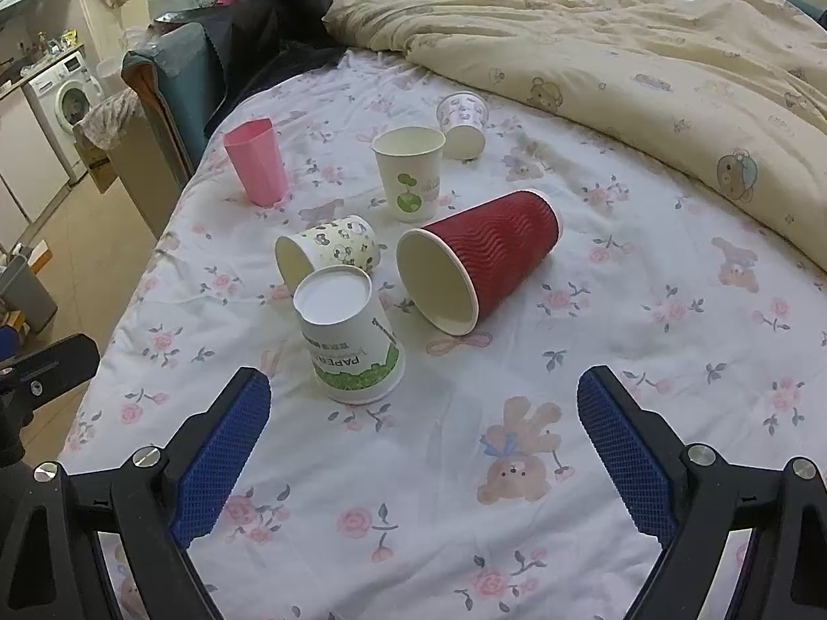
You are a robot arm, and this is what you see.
For the pink cup near <252, 150>, the stationary target, which direction must the red cup near <460, 264> be moved horizontally in the image? Format: JSON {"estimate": "left"}
Is the red cup near <460, 264> too wide to grasp if the fingers open to 0.14 metres? Format: JSON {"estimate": false}
Take the red cup near <460, 264> as the reference point: in the frame, is the pink cup near <252, 150> up or down from it? Format: JSON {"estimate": "up"}
hey, quick one: if someone slid the pink cup near <252, 150> over to the red cup near <460, 264>, would it be getting closer to the camera or farther from it? Format: JSON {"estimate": "closer"}
Which 3D move takes the patterned cup near <345, 240> to the red cup near <460, 264>, stated as camera left/right, up/down and forward/back distances? Measure in m. Use signs: + is right and up and forward. Format: JSON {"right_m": 0.09, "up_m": -0.02, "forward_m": -0.06}
